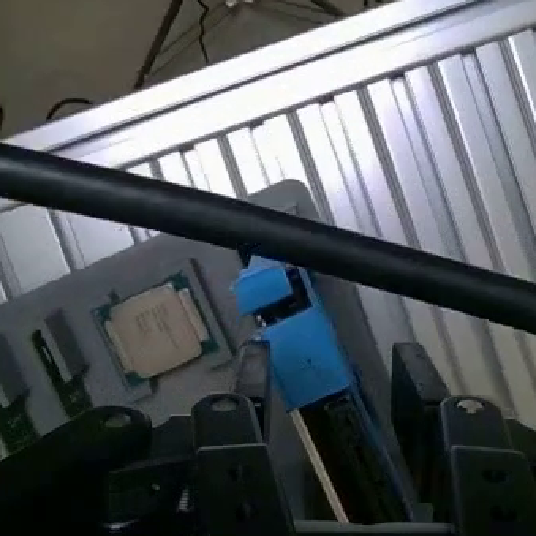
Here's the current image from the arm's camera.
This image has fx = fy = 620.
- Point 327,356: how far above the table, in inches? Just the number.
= 6.3
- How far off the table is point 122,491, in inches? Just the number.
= 9.7
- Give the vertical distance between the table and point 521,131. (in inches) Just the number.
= 0.0
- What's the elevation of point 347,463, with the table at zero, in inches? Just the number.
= 6.2
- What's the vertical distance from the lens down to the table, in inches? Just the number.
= 13.3
